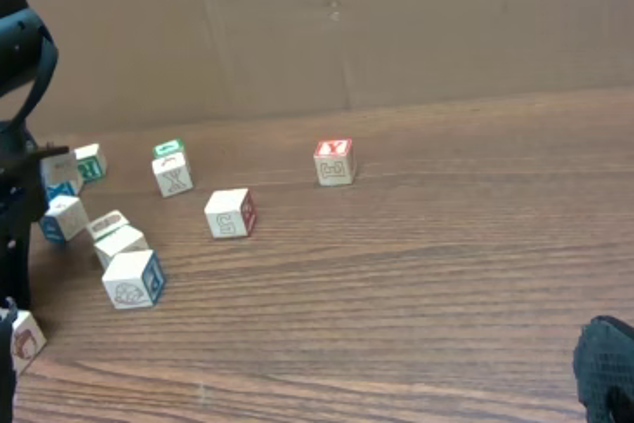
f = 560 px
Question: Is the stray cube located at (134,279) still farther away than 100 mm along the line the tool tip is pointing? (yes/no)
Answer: Yes.

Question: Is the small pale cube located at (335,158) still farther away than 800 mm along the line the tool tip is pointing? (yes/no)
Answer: No.

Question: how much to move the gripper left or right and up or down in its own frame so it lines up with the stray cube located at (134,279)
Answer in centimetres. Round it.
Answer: To center the stray cube located at (134,279) on the tool axis, the gripper moves 12 cm to the left and 18 cm down.

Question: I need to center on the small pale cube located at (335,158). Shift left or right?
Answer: Right, as far as I can tell.

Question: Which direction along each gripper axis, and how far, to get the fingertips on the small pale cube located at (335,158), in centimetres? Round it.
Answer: Go 2 cm to the right, 15 cm down and 37 cm forward.

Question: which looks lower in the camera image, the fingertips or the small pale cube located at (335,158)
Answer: The fingertips are lower in the camera image.

